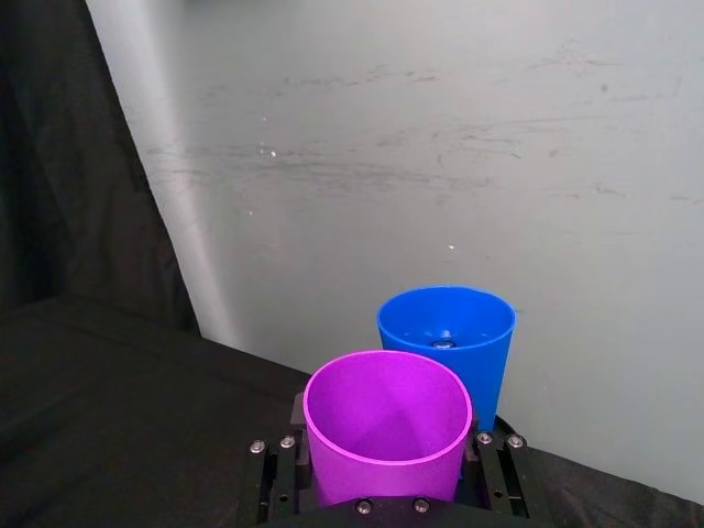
Q: The spot at (162,352) — depth? Tell me briefly.
A: From the viewpoint of this photo, the spot at (162,352) is 0.530 m away.
Q: Guess how far the spot at (133,50) is from the lens. Tell me briefly.
A: From where the picture was taken, the spot at (133,50) is about 0.799 m away.
Q: Under 1 m from the camera, the spot at (200,20)?
A: yes
